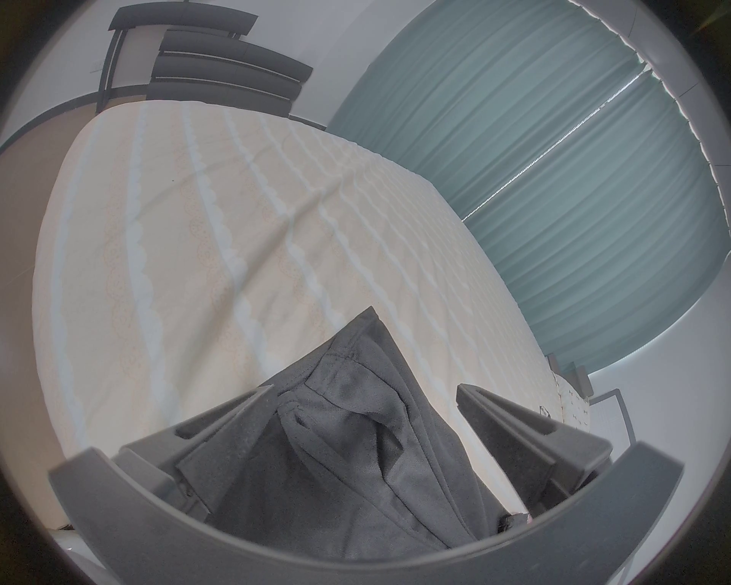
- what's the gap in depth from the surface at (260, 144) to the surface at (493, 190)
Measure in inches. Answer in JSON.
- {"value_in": 34.5}
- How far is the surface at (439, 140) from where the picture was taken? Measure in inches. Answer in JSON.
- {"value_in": 47.7}
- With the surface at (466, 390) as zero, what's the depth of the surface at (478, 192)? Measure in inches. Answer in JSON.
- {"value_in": 44.1}
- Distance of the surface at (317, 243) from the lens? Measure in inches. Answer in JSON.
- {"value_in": 8.9}
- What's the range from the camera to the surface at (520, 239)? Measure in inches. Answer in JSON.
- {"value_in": 44.1}
